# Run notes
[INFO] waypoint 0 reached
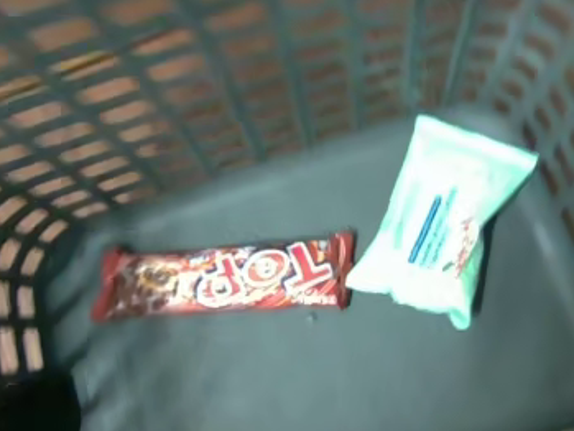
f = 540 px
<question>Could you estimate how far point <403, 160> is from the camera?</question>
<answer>Approx. 14.8 inches.</answer>
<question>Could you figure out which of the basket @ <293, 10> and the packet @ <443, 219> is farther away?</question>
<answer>The packet.</answer>
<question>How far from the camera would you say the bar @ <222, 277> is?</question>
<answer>Approx. 14.3 inches.</answer>
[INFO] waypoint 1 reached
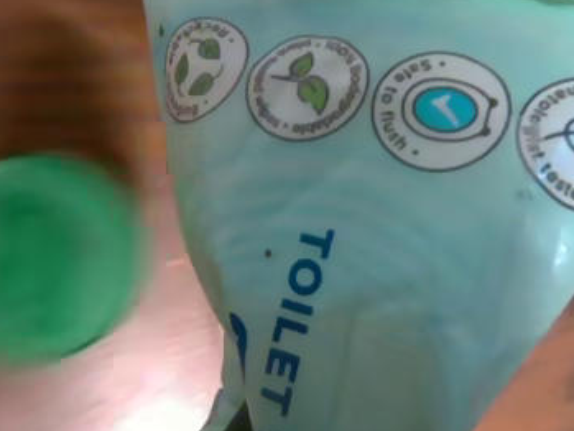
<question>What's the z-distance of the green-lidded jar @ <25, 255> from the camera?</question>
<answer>Approx. 6.8 inches.</answer>
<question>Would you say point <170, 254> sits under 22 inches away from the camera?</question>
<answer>Yes.</answer>
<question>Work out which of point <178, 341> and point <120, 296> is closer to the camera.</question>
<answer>Point <120, 296>.</answer>
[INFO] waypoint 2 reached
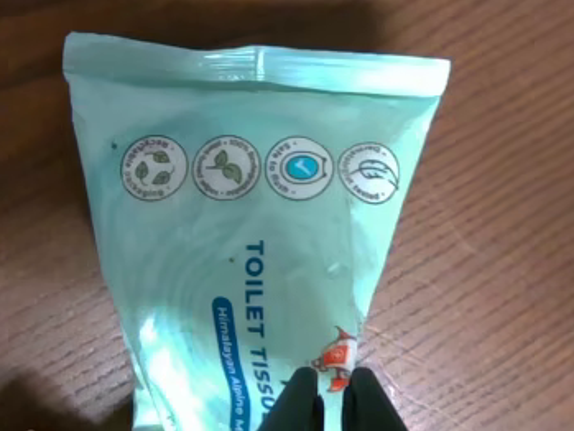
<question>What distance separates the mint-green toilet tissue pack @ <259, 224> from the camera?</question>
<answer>Approx. 4.4 inches.</answer>
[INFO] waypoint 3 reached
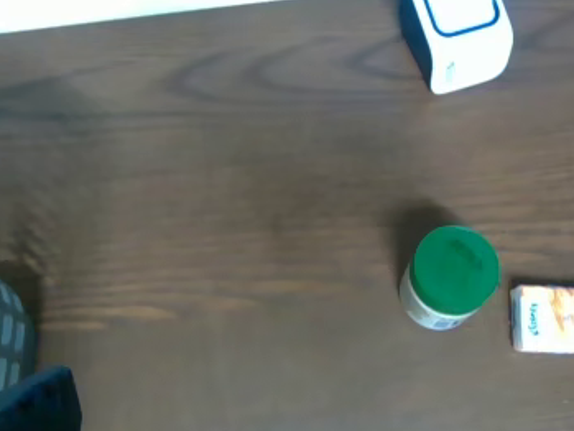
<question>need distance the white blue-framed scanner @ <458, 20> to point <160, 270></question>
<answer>Approx. 14.7 inches.</answer>
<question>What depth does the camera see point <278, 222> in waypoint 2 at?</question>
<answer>Approx. 4.4 inches.</answer>
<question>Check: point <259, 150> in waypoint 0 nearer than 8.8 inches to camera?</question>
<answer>No.</answer>
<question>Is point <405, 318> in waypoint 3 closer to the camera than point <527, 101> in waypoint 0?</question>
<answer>No.</answer>
